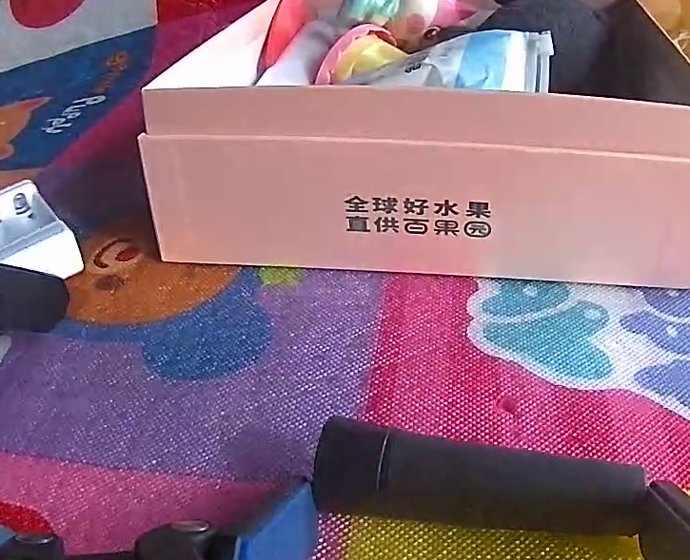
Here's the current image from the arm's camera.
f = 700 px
1. Say the depth of the spot at (21,507). In millimetres, please.
Approx. 173 mm.
2. I want to know how far the spot at (669,357) is from the camera. In millimetres, please.
Approx. 205 mm.
3. Estimate the camera's range to the spot at (511,482). In millimetres, please.
Approx. 138 mm.
4. How much farther into the scene does the spot at (133,399) lie than the spot at (533,544), in millimetres?
Approx. 62 mm.
5. Please report the distance between the lens and the spot at (345,151). In millimetres, please.
Approx. 227 mm.
